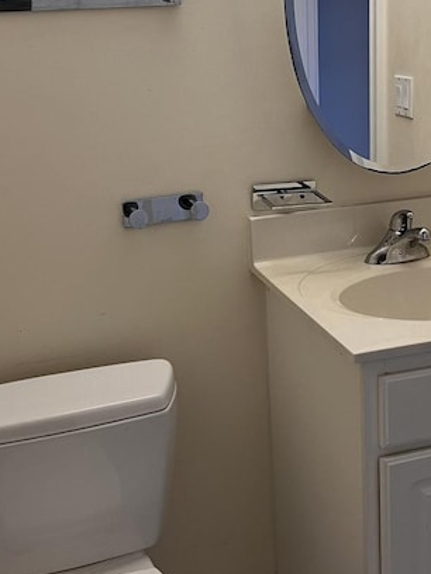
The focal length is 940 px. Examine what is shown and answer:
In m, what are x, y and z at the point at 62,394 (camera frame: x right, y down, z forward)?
(-0.27, 0.19, 1.72)

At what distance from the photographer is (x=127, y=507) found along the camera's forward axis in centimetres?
175

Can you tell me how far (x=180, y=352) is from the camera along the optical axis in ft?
6.42

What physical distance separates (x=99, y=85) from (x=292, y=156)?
0.42m

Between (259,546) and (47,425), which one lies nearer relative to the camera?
(47,425)

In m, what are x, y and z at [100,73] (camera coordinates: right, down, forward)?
(-0.22, -0.40, 1.75)

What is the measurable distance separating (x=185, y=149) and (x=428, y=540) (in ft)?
2.77

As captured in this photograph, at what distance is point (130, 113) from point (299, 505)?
2.79 feet

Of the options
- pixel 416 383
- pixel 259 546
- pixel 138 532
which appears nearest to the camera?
pixel 416 383

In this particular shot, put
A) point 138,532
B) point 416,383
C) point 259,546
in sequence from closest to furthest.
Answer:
point 416,383
point 138,532
point 259,546

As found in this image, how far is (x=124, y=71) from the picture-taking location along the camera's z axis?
5.79 feet

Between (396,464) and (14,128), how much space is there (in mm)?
908

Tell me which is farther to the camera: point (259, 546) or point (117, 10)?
point (259, 546)

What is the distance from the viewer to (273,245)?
1.93m

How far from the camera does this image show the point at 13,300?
183cm

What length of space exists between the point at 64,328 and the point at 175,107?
49 cm

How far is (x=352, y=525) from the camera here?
1.62m

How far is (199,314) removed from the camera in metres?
1.94

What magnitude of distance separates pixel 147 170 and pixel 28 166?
23 cm

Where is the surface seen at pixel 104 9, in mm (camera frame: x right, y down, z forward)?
(-205, -516, 1717)

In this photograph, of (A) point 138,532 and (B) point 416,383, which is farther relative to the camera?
(A) point 138,532

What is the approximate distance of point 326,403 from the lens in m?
1.67

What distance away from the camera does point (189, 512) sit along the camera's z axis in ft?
6.76
